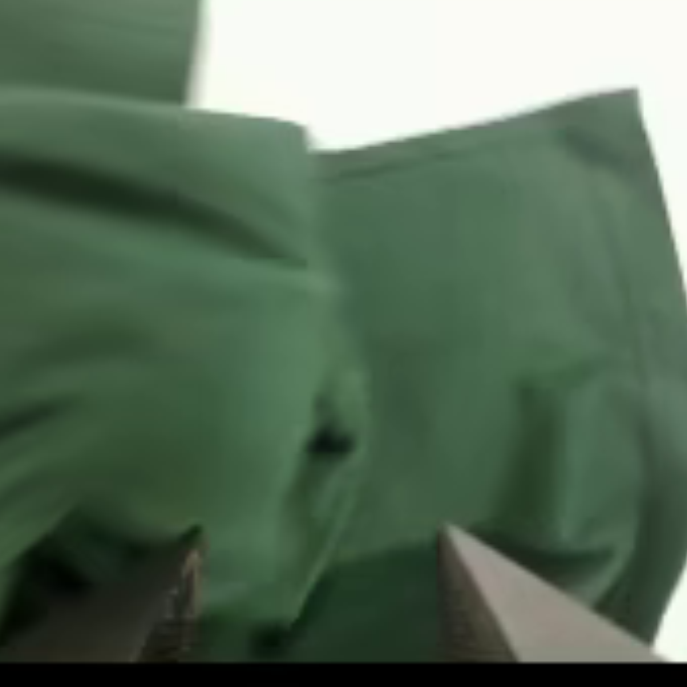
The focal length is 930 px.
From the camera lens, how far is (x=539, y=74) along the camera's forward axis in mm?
347

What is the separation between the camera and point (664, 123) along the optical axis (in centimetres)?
35.7

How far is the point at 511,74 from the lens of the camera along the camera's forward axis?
34.4 cm

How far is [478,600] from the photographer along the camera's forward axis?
16.0cm

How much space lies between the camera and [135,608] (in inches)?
5.81

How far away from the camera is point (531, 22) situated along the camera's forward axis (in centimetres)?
34.9

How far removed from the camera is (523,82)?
1.133ft

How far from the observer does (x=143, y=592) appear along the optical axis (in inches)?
6.02

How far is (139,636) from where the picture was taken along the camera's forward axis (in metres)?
0.144
